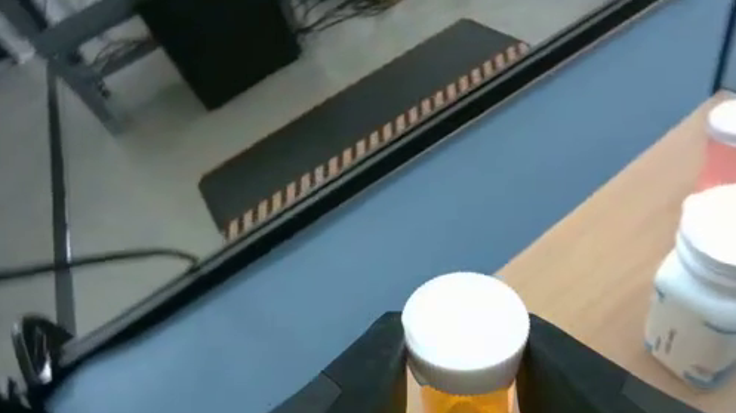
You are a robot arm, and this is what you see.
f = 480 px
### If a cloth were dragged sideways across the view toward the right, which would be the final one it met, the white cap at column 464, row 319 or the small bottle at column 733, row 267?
the small bottle

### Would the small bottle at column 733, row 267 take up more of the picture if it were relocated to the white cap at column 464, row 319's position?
yes

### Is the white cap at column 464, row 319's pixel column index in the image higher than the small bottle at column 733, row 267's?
no

